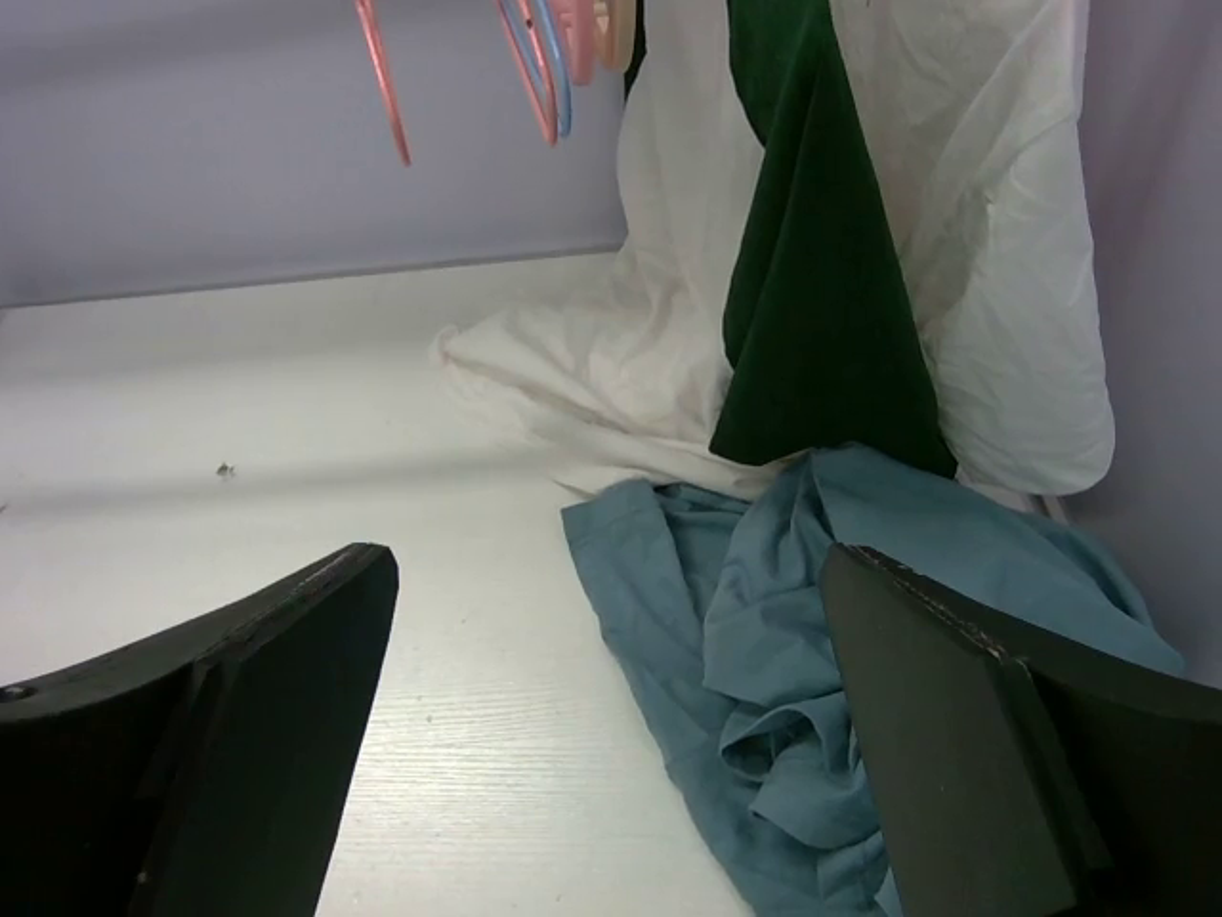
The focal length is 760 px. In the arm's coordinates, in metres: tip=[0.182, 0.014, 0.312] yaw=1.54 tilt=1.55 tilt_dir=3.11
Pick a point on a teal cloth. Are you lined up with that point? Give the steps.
Teal cloth: pixel (764, 631)
Spot straight below the gripper: (681, 880)
Offset right in the image: about 0.056 m
Offset up in the image: about 0.114 m
Image right, in the arm's axes = (cos(yaw), sin(yaw)) = (cos(1.54), sin(1.54)) = (0.031, 1.000)
Image up, in the arm's axes = (-sin(yaw), cos(yaw)) = (-1.000, 0.031)
Move = offset right * image right + offset up * image up = 0.056 * (0.031, 1.000) + 0.114 * (-1.000, 0.031) = (-0.112, 0.060) m
Target = tip + move = (0.182, 0.014) + (-0.112, 0.060) = (0.070, 0.074) m
Distance to move = sqrt((-0.112)^2 + 0.060^2) = 0.127 m
Lined up (within 0.02 m)? 0.127 >= 0.02, so no
